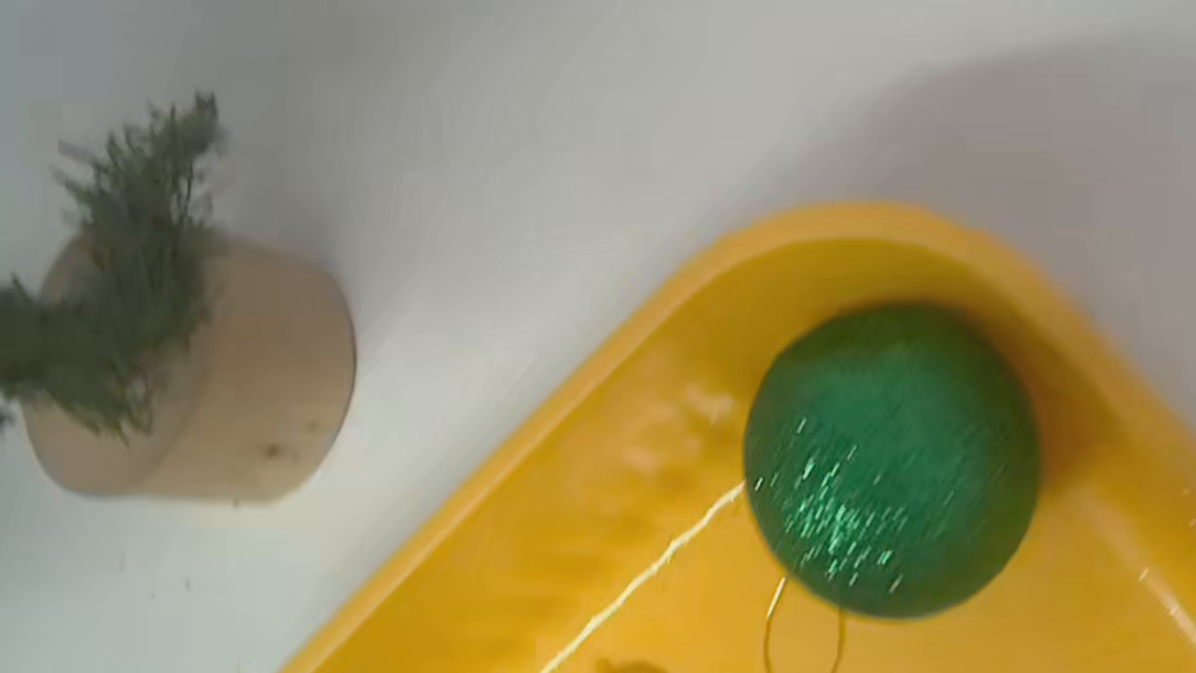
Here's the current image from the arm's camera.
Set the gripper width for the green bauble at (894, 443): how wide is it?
About 53 mm.

